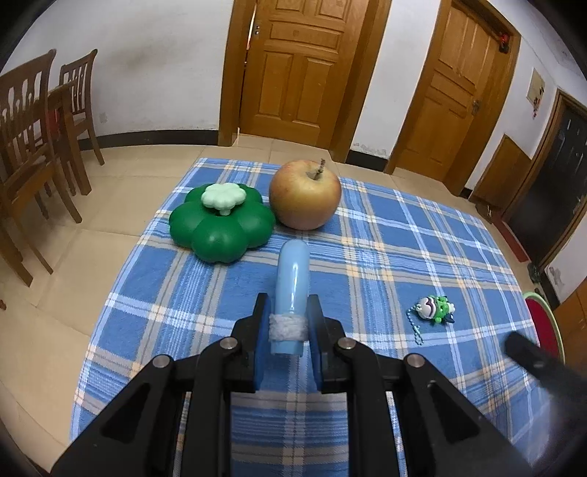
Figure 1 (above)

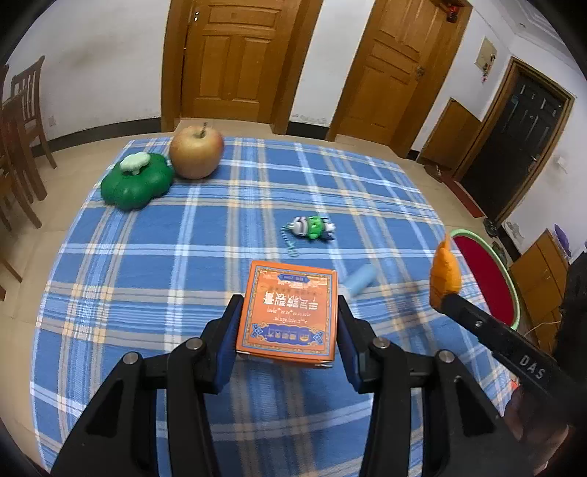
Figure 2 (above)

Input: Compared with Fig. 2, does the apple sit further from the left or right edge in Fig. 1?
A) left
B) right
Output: A
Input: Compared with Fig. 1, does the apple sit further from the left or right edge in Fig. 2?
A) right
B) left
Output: A
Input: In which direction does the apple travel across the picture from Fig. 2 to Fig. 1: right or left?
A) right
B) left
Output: A
